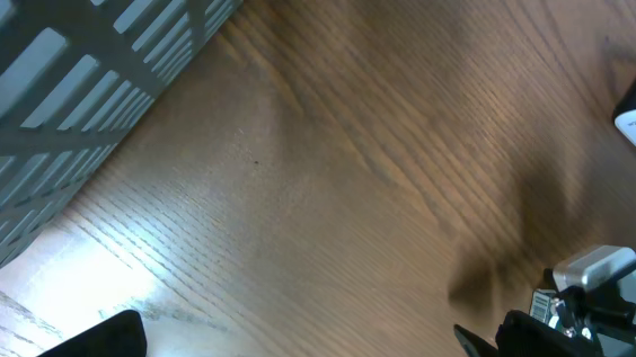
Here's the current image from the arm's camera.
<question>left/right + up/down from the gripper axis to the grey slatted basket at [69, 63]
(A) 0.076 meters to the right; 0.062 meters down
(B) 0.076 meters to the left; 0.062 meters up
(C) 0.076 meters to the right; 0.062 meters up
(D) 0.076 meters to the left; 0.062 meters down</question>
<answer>(B)</answer>
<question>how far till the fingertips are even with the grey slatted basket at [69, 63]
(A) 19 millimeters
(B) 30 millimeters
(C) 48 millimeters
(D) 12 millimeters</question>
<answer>(C)</answer>
